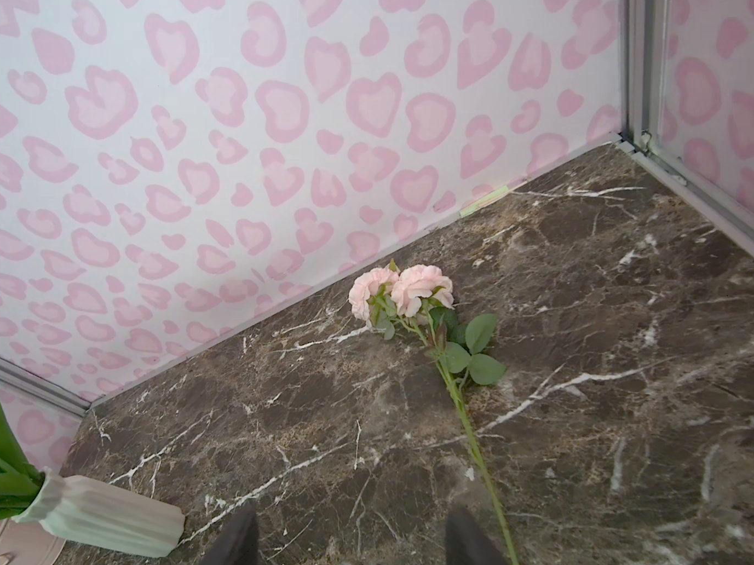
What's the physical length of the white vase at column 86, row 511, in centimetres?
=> 17.8cm
